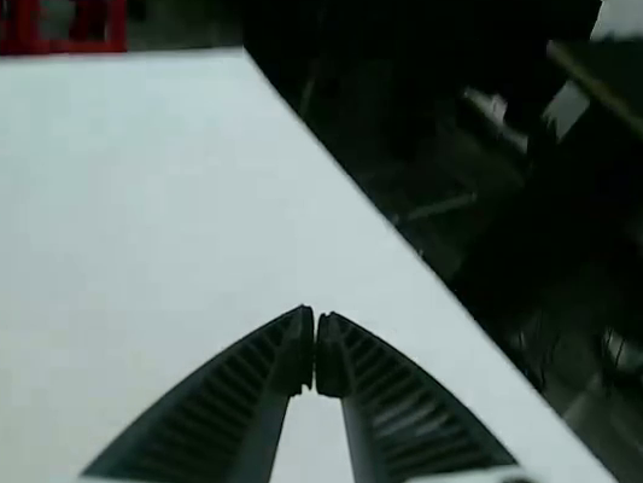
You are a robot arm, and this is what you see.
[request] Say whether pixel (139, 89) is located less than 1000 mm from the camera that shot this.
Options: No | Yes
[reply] Yes
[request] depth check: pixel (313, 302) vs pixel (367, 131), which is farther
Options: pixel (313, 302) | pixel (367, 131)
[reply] pixel (367, 131)
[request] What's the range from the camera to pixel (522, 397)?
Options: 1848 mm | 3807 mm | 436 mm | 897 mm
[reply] 436 mm
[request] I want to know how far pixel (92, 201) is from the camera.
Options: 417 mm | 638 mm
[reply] 417 mm
